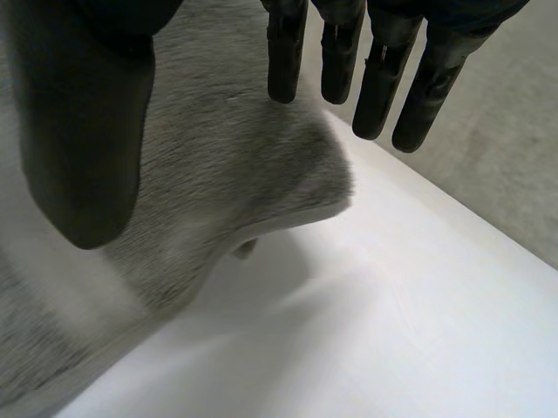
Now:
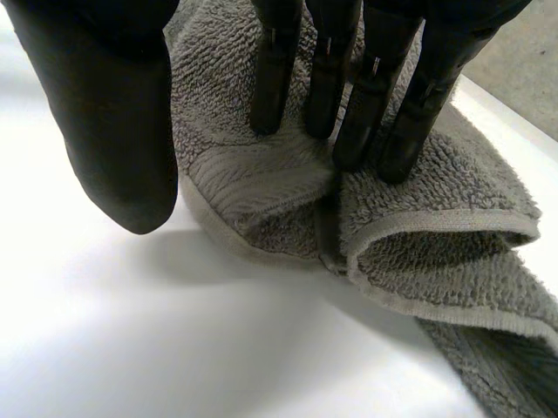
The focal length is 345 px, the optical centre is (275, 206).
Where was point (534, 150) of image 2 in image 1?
[382, 171]
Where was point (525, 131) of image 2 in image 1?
[373, 154]
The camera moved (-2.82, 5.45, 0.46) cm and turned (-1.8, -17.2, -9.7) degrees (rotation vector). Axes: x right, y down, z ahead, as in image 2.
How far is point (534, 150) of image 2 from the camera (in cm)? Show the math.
Same point in image 1: (382, 171)
Lens distortion: small
Corrected for the turn = (382, 171) rotated by (1.8, 17.2, 9.7) degrees = (518, 185)
Shift in y = 185 − 150 = 35 px
Pixels from centre = 185 − 206 = -21 px
Depth = (focal length × move down − pixels from centre × move ahead) ÷ shift = (345 × 5.45 − (-21) × 0.46) ÷ 35 = (1880.25 − (-9.66)) ÷ 35 = 1889.91 ÷ 35 = 54.0 cm
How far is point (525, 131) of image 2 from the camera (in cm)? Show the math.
Same point in image 1: (373, 154)
Lens distortion: small
Corrected for the turn = (373, 154) rotated by (1.8, 17.2, 9.7) degrees = (510, 164)
Shift in y = 164 − 131 = 33 px
Pixels from centre = 164 − 206 = -42 px
Depth = (focal length × move down − pixels from centre × move ahead) ÷ shift = (345 × 5.45 − (-42) × 0.46) ÷ 33 = (1880.25 − (-19.32)) ÷ 33 = 1899.57 ÷ 33 = 57.6 cm
